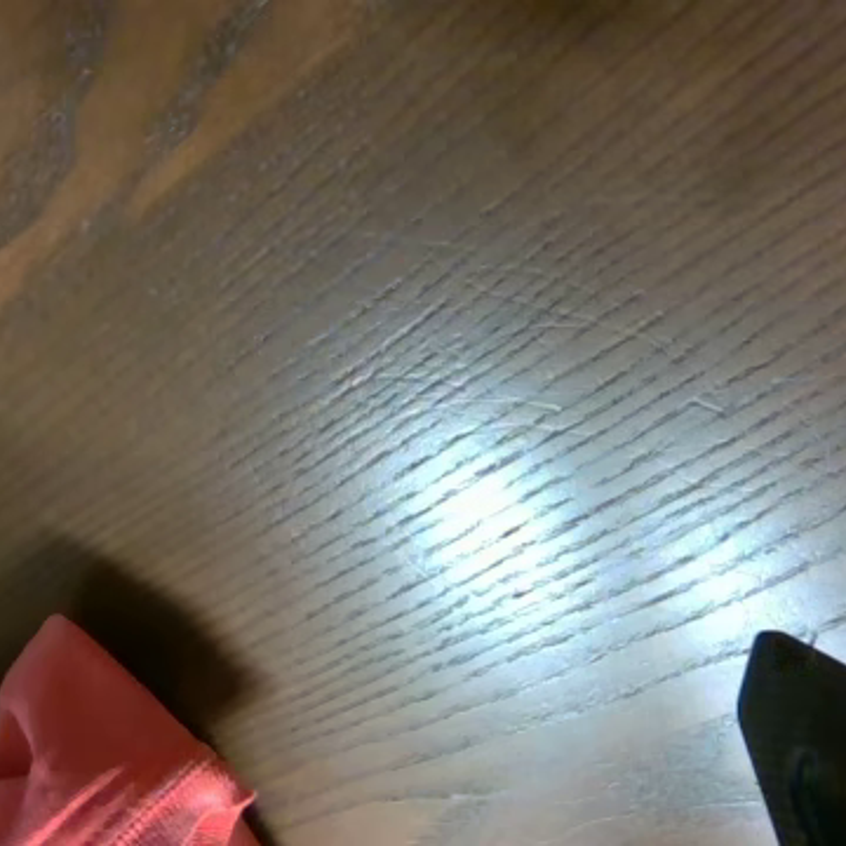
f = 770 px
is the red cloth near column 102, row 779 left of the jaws Yes
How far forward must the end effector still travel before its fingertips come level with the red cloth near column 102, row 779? Roughly 0.058 meters
